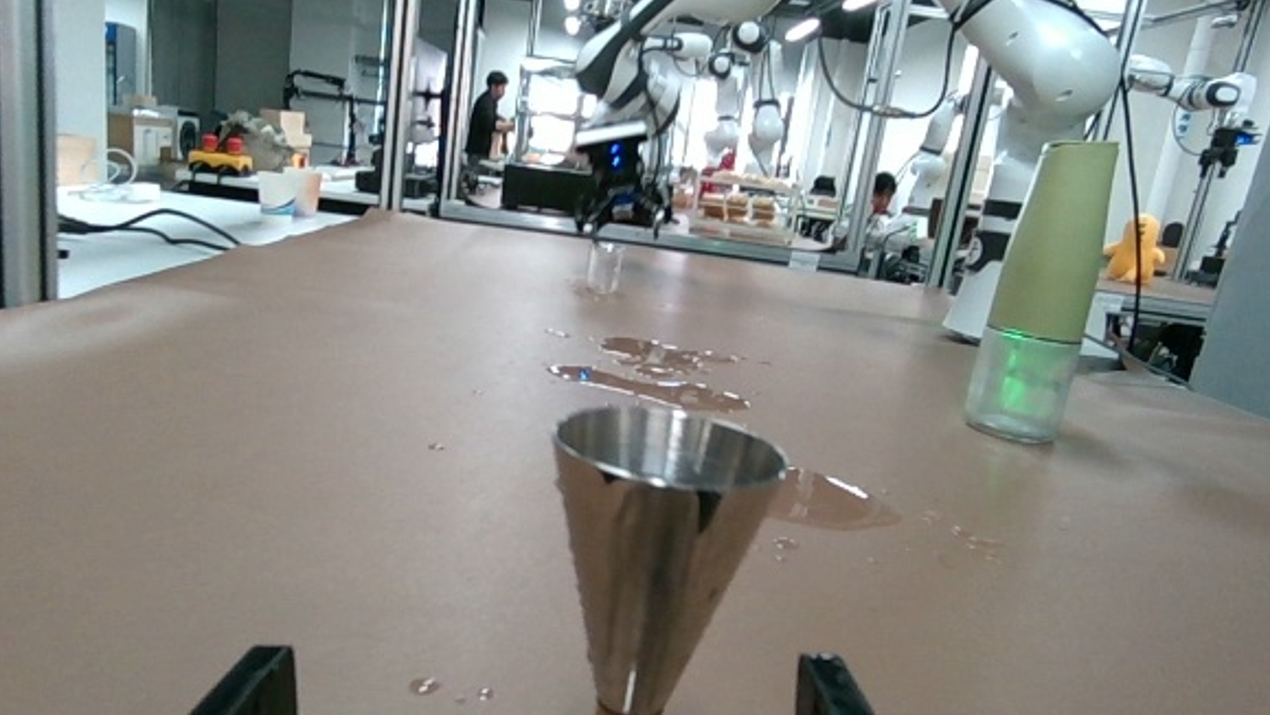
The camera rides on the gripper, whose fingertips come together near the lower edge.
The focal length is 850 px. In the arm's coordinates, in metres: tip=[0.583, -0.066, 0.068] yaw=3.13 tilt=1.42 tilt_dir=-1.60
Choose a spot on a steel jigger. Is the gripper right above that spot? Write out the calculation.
Steel jigger: at (665, 490)
Where the gripper would land: (547, 694)
Offset right in the image ≈ 0.017 m
Offset up in the image ≈ -0.004 m
Image right, in the arm's axes = (cos(yaw), sin(yaw)) = (cos(3.13), sin(3.13)) = (-1.000, 0.012)
Image up, in the arm's axes = (-sin(yaw), cos(yaw)) = (-0.012, -1.000)
Move = offset right · image right + offset up · image up = 0.017 · (-1.000, 0.012) + (-0.004) · (-0.012, -1.000) = (-0.017, 0.004) m
New position = tip + move = (0.583, -0.066) + (-0.017, 0.004) = (0.566, -0.062) m
Length of the move = √((-0.017)² + 0.004²) = 0.017 m
Lined up (within 0.02 m)? 0.017 < 0.02, so yes
